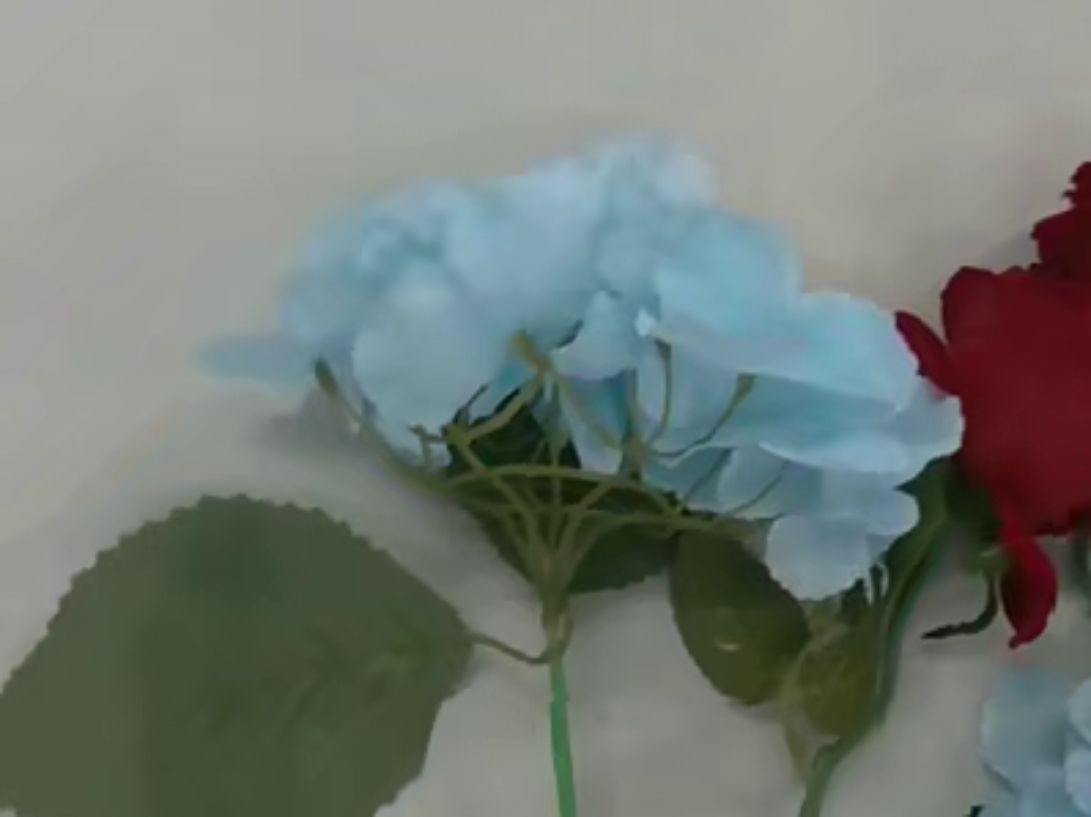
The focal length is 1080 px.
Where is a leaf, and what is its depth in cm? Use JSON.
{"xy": [226, 686], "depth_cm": 24.7}
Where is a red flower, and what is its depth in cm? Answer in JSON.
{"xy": [1056, 407], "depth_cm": 26.7}
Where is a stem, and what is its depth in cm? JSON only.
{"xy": [563, 774], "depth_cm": 26.5}
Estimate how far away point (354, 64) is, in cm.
29.7
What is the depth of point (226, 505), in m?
0.26
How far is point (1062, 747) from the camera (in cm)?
30.1
